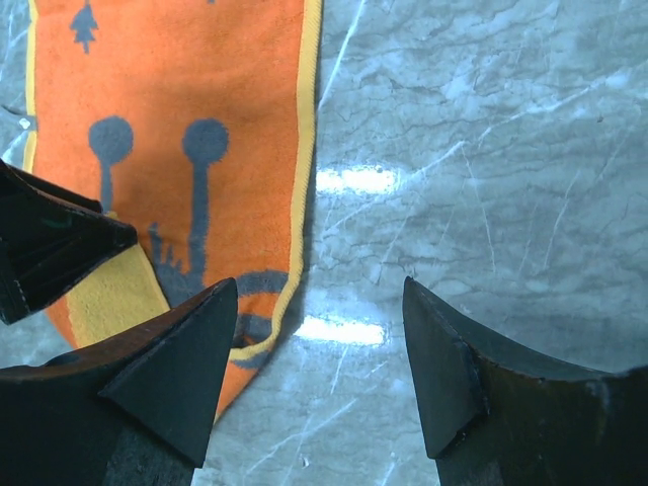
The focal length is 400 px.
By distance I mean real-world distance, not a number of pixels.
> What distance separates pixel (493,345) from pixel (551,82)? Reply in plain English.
roughly 16.3 centimeters
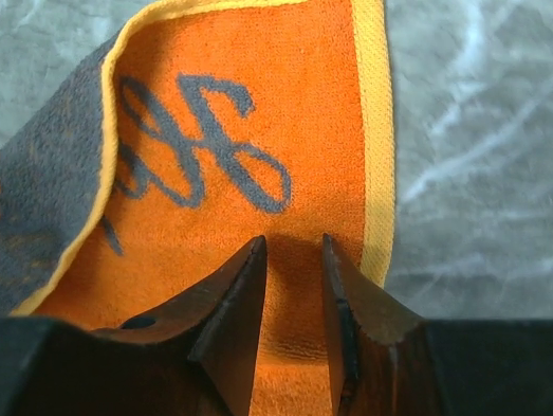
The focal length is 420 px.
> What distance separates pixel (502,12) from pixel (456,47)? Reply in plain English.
roughly 1.6 centimeters
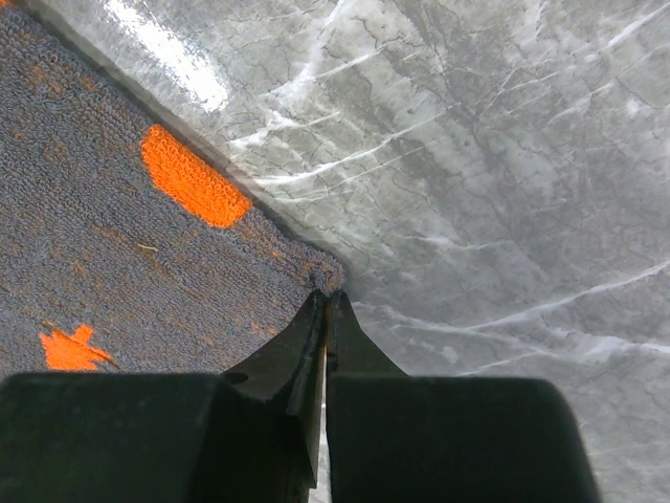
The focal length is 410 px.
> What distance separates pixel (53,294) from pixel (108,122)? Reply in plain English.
roughly 7.4 centimeters
